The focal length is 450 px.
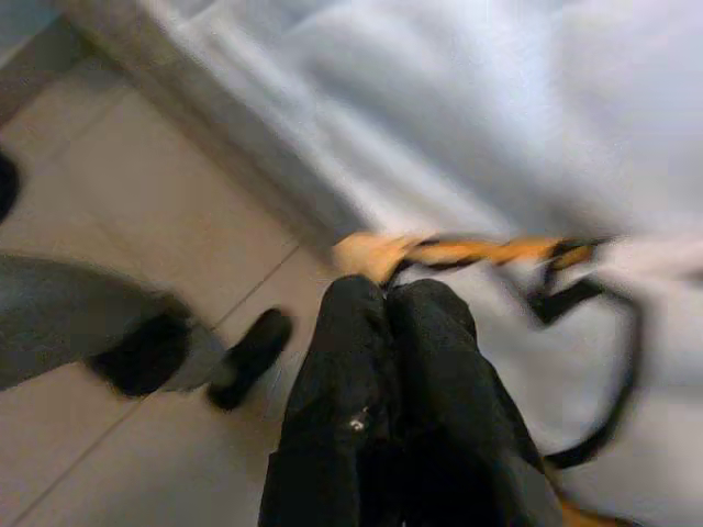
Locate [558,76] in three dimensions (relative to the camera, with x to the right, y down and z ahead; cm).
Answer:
(5.5, -4.9, 11.7)

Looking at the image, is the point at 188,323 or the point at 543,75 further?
the point at 188,323

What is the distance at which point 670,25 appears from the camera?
0.336 feet

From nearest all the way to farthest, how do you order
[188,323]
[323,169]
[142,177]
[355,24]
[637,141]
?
[637,141], [355,24], [323,169], [188,323], [142,177]

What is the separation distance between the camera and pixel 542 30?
0.389 feet

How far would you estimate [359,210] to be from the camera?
7.86 inches

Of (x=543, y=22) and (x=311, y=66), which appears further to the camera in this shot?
(x=311, y=66)

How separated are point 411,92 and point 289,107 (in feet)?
0.248

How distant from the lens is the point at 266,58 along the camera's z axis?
0.199m

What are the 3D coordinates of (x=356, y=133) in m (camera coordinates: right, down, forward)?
(0.003, -0.051, 0.180)

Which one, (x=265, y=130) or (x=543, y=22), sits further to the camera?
(x=265, y=130)

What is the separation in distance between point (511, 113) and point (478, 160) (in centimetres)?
1.8

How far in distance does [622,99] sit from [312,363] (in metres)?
0.101

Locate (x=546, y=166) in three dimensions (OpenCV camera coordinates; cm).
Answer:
(5.4, -2.6, 12.2)

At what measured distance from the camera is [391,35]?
146 mm

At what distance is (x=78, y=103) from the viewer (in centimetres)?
91.5

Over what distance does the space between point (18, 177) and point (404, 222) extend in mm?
1017

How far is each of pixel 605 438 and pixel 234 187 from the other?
2.585 feet

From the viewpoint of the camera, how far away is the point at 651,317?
3.63 inches

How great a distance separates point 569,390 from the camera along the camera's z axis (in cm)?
11.1

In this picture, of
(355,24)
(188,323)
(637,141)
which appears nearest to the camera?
(637,141)

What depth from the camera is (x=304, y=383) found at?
0.206 ft
